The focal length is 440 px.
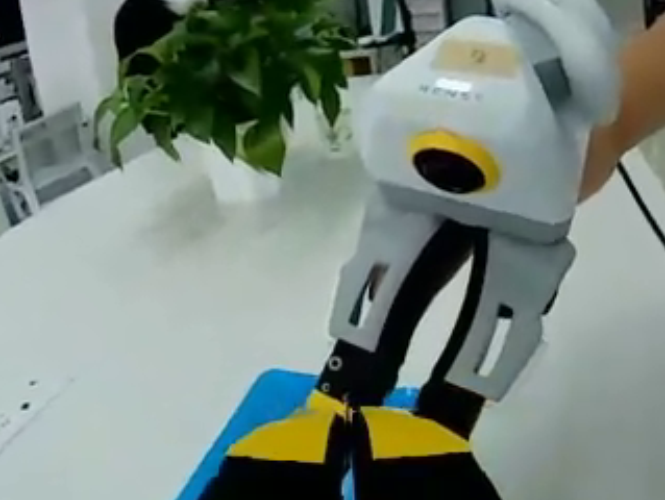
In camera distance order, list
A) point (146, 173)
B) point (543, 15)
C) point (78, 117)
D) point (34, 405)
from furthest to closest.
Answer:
1. point (78, 117)
2. point (146, 173)
3. point (34, 405)
4. point (543, 15)

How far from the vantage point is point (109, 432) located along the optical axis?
11.77 inches

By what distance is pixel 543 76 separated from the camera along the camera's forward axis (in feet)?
0.35

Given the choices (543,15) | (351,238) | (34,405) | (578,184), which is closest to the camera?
(543,15)

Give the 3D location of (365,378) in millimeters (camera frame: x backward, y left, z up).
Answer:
(-160, -12, -48)

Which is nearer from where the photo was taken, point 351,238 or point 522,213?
point 522,213

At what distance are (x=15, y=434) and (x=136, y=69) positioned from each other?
529 mm

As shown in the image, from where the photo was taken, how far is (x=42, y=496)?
238 millimetres

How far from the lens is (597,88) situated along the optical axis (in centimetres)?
10.5

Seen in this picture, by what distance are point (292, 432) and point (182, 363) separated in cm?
29.7

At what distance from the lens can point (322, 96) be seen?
0.60 metres

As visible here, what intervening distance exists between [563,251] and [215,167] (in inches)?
23.00

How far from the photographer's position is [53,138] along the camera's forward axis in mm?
2194

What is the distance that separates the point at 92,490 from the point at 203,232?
40.9 centimetres

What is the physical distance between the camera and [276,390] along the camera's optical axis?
267 mm

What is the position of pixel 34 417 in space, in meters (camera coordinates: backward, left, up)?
(-0.313, 0.270, -0.159)

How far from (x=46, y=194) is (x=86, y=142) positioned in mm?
447

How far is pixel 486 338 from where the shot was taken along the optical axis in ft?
0.48

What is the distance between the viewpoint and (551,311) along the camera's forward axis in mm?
343

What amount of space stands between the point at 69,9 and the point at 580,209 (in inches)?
133.09

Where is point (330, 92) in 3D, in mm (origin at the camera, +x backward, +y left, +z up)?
(-601, 4, 224)

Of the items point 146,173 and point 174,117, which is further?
point 146,173

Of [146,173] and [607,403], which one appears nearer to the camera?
[607,403]
